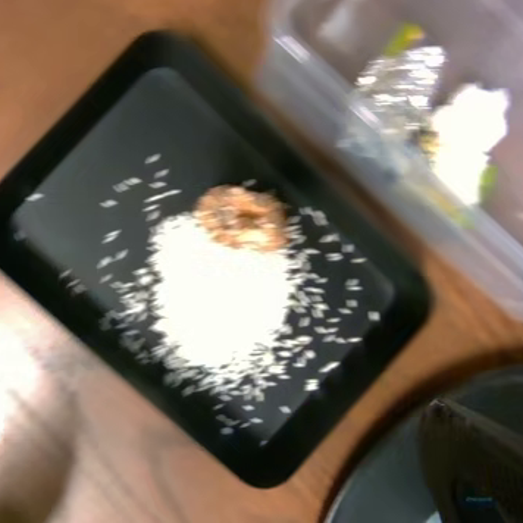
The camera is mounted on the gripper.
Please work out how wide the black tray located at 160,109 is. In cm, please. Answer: 19.7 centimetres
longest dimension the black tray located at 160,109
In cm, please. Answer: 27.9 centimetres
